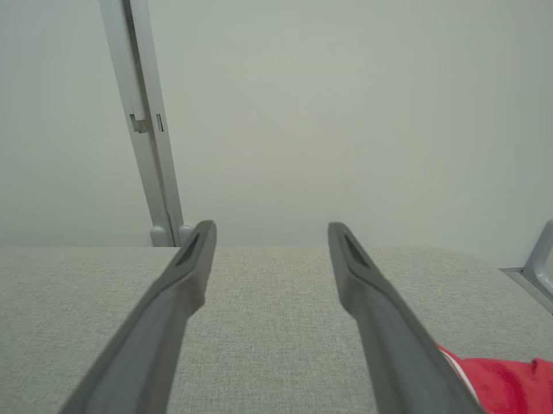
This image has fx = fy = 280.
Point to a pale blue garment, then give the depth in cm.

No pale blue garment in this image.

Locate the garment and estimate the distance from the camera (cm).

(538, 379), 19 centimeters

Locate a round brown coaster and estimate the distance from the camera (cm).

Not visible.

